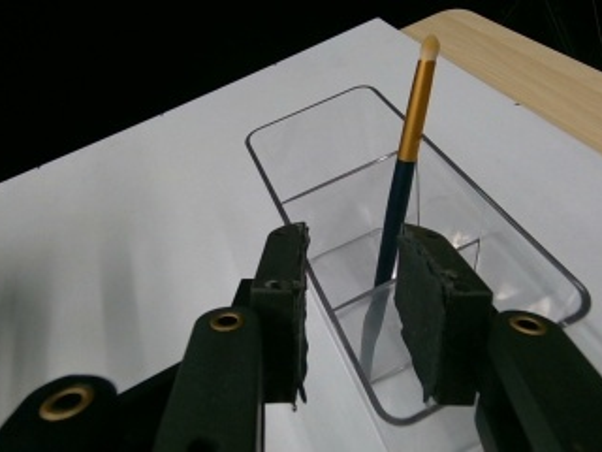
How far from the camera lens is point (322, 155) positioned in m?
0.20

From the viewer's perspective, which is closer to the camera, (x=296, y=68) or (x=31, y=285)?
(x=31, y=285)

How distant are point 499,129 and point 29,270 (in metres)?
0.36

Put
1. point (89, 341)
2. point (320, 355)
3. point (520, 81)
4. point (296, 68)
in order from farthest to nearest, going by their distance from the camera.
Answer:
point (296, 68) > point (520, 81) > point (89, 341) > point (320, 355)

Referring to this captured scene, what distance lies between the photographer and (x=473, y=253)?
14.5 cm

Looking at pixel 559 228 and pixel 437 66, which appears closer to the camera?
pixel 559 228

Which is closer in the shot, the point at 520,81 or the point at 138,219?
the point at 138,219

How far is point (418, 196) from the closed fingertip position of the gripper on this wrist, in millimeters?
78

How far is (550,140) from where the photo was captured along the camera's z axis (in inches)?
10.82

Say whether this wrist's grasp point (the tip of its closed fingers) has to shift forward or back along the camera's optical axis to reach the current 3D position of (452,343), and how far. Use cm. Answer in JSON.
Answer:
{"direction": "back", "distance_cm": 4.0}

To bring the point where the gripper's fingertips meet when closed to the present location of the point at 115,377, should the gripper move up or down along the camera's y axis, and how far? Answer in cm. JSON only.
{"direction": "down", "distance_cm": 8.1}

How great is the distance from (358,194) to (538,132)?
190 millimetres

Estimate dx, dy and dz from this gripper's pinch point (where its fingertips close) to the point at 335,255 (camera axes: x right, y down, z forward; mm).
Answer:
(9, 11, 138)

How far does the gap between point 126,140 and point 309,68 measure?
0.19 m

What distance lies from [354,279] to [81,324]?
17.9cm

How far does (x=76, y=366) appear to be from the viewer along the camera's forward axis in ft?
0.81

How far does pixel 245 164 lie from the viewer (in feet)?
1.09

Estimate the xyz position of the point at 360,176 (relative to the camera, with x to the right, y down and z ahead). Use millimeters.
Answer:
(23, -19, 159)

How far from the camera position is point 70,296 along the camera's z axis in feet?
0.93

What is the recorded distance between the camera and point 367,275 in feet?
0.77

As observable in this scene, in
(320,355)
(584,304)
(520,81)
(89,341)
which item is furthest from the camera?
(520,81)

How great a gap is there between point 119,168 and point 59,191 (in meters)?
0.06

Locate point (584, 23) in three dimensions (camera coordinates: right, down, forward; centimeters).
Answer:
(81.5, -58.3, 114.7)

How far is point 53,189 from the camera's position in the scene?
369mm

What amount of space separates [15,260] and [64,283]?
6.0cm

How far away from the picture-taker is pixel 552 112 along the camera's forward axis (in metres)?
0.32

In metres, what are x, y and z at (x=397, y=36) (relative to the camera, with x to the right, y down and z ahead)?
(0.096, -0.188, 0.402)
